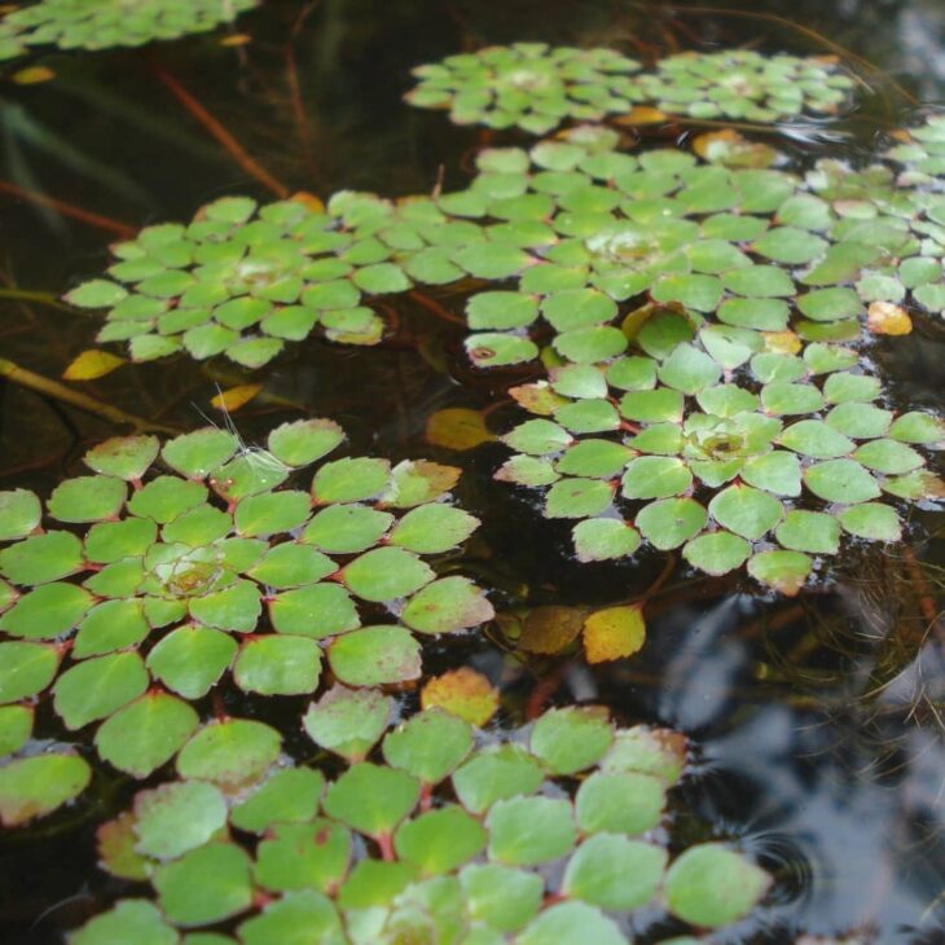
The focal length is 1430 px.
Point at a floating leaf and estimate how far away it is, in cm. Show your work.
Location: (614, 633)
Edge pixels: (584, 650), (642, 618)
Size in the image = sqrt((642 - 584)^2 + (650 - 618)^2) = 66 px
Physical size: about 2.3 cm
Depth = focal length * physical size / size in the image = 1430 * 2.3 / 66 = 49.8 cm
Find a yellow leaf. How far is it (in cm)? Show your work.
Location: (462, 695)
Edge pixels: (423, 686), (497, 704)
Size in the image = sqrt((497 - 423)^2 + (704 - 686)^2) = 76 px
Physical size: about 2.5 cm
Depth = focal length * physical size / size in the image = 1430 * 2.5 / 76 = 47.0 cm
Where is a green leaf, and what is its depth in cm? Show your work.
Location: (295, 922)
Edge pixels: (240, 927), (339, 918)
Size in the image = sqrt((339 - 240)^2 + (927 - 918)^2) = 99 px
Physical size: about 2.8 cm
Depth = focal length * physical size / size in the image = 1430 * 2.8 / 99 = 40.4 cm
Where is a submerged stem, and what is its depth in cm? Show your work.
Location: (222, 133)
Edge pixels: (153, 64), (285, 198)
Size in the image = sqrt((285 - 153)^2 + (198 - 64)^2) = 188 px
Physical size: about 11.1 cm
Depth = focal length * physical size / size in the image = 1430 * 11.1 / 188 = 84.4 cm
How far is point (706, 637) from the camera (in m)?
0.488
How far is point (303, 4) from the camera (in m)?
1.049
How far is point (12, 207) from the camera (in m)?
0.778
